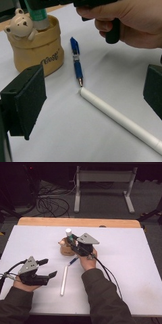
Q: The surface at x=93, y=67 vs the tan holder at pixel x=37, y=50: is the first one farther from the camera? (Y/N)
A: Y
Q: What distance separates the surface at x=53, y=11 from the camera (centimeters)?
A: About 45.8 cm.
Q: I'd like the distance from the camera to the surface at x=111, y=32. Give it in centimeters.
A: The surface at x=111, y=32 sits about 23.4 cm away.
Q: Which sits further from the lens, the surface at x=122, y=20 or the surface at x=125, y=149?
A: It would be the surface at x=122, y=20.
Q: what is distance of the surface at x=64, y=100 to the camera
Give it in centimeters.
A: It's 21.5 cm away.
